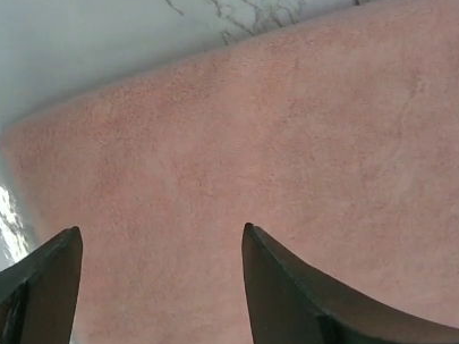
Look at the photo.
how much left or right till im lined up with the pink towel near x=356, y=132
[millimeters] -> Right: 121 mm.
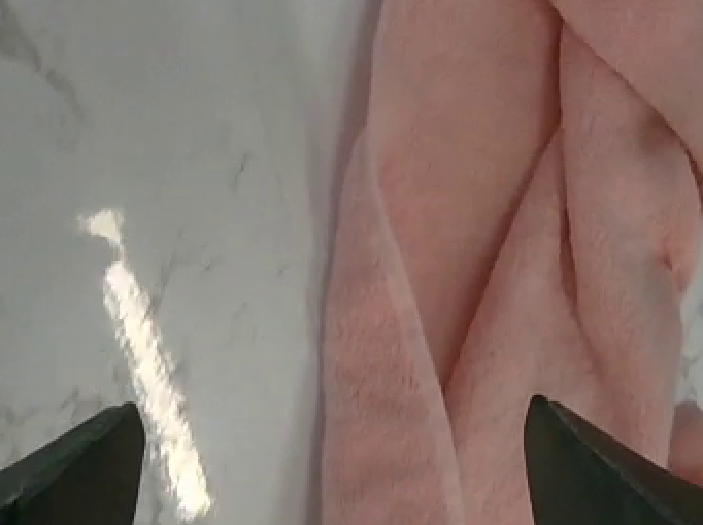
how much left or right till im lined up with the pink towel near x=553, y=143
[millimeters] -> Right: 82 mm.
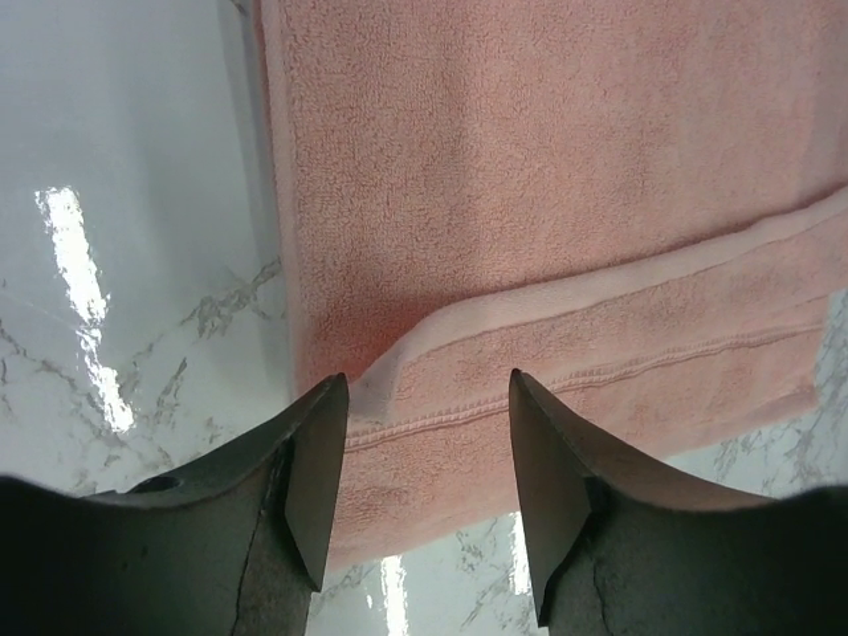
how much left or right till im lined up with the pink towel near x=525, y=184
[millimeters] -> Right: 38 mm.
